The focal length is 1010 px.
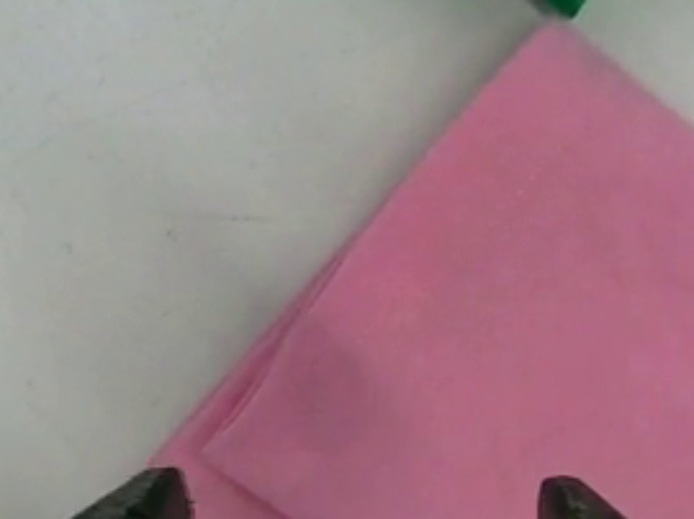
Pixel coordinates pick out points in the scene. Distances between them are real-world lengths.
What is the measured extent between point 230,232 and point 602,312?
0.304 feet

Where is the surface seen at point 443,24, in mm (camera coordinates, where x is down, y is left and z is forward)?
(-57, -24, 256)

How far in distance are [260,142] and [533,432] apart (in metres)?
0.097

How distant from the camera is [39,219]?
0.833 feet

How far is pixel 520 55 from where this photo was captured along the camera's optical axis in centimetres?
25.3

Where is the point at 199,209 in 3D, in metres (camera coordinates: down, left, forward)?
(-0.012, 0.036, 0.252)

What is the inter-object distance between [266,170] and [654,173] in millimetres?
95

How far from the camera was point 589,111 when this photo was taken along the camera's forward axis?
9.85 inches

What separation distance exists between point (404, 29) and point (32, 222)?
0.338ft

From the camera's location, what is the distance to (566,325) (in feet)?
0.797

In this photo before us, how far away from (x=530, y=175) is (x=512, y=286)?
2.7 cm

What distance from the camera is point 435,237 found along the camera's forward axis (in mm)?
248

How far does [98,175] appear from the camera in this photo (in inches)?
10.02

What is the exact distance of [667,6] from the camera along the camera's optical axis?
253mm

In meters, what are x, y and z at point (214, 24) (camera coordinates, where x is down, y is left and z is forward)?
(-0.057, 0.032, 0.259)

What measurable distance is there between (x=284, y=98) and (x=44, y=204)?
0.064m

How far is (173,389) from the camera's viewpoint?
0.807ft

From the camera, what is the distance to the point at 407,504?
0.783 feet
